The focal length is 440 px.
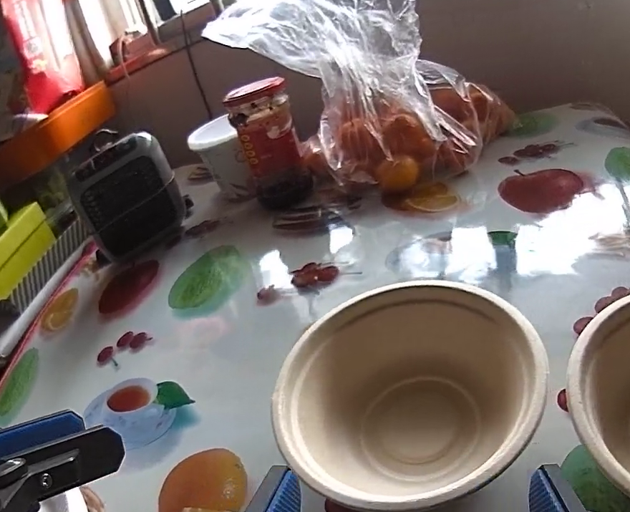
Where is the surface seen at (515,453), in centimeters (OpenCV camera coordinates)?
(7.5, 7.4, 14.2)

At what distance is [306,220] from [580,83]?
446 mm

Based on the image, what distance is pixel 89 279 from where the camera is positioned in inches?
20.75

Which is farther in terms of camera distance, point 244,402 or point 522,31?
point 522,31

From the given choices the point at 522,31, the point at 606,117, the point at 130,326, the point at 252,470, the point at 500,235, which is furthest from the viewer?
the point at 522,31

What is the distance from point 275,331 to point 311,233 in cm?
12.4

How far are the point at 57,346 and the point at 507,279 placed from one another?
0.460 meters

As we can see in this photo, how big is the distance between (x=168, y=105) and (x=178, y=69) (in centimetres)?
7.4

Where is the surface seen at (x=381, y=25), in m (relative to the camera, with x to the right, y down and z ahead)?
(0.060, -0.266, 0.452)

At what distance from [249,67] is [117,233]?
374mm

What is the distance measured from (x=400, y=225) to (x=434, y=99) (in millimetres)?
149

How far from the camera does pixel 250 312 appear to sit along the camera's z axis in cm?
35.4

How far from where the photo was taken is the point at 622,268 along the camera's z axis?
261 millimetres

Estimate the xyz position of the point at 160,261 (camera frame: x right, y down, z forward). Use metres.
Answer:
(-0.177, -0.001, 0.487)

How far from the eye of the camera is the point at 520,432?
14.7 cm

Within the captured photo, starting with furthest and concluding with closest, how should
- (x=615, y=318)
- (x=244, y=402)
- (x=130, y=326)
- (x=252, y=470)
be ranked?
1. (x=130, y=326)
2. (x=244, y=402)
3. (x=252, y=470)
4. (x=615, y=318)

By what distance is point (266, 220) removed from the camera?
0.473 metres

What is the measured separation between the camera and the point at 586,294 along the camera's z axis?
25.7cm

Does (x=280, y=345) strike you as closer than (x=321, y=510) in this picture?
No

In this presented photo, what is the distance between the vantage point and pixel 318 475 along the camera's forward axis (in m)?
0.169

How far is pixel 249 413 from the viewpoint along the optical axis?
0.887 ft

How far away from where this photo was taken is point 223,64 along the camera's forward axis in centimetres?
71.0

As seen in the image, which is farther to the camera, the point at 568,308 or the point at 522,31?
the point at 522,31
